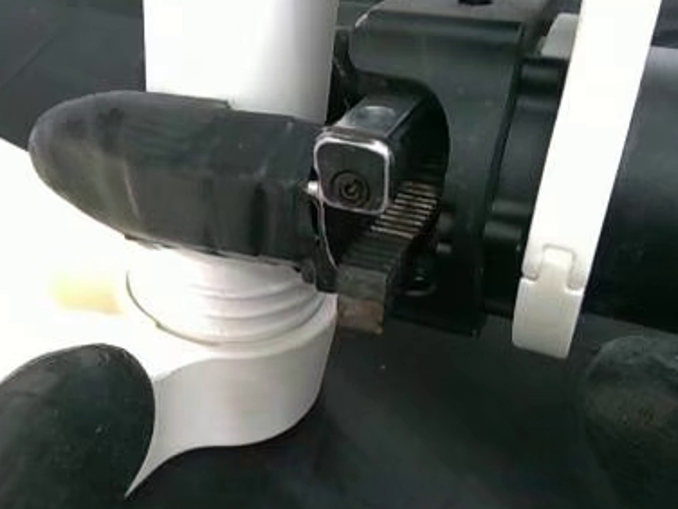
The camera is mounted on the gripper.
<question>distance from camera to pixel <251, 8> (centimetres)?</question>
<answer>13.0 centimetres</answer>
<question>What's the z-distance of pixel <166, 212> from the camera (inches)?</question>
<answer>5.0 inches</answer>
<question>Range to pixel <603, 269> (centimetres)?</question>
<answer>11.7 centimetres</answer>
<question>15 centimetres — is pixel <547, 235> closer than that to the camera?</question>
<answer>Yes</answer>
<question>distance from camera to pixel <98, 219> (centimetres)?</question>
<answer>14.3 centimetres</answer>
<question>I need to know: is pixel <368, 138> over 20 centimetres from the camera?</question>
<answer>No</answer>
